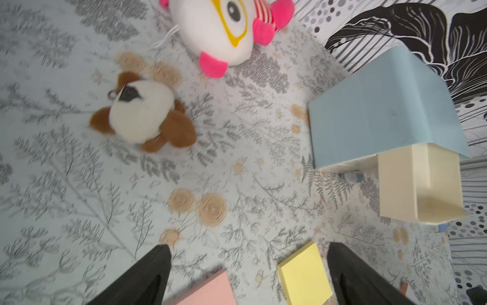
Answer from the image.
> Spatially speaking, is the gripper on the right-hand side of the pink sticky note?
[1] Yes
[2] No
1
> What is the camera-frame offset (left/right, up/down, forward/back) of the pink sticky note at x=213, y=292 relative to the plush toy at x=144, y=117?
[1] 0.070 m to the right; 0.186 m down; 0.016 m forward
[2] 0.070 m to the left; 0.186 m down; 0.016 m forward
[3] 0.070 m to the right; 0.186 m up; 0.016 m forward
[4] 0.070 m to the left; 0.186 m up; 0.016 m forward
1
